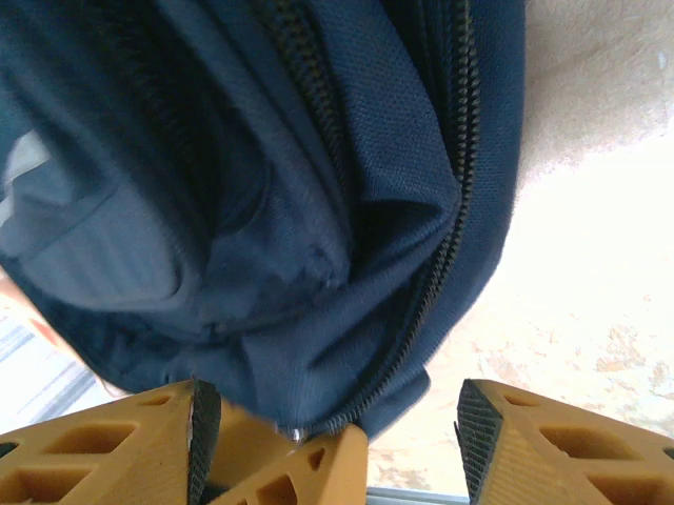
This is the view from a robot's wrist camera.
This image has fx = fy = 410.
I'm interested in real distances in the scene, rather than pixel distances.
**Any idea how far pixel (449, 425) is from pixel (155, 469)?**
The Euclidean distance from pixel (449, 425) to pixel (155, 469) measures 0.189 m.

**Given pixel (155, 469) and pixel (350, 214), return the one closer to the camera.**
Between pixel (155, 469) and pixel (350, 214), the one closer to the camera is pixel (155, 469).

**Depth to pixel (371, 285), please.**
Pixel (371, 285) sits 0.102 m from the camera.

**Camera distance of pixel (271, 54)?**
The distance between the lens and pixel (271, 54) is 0.082 m.

**Estimate the distance that separates pixel (271, 54) and pixel (266, 64).**
Between pixel (271, 54) and pixel (266, 64), the distance is 0.002 m.

**how far is it pixel (371, 285) to pixel (350, 214)**
In the real scene, pixel (371, 285) and pixel (350, 214) are separated by 0.018 m, point to point.

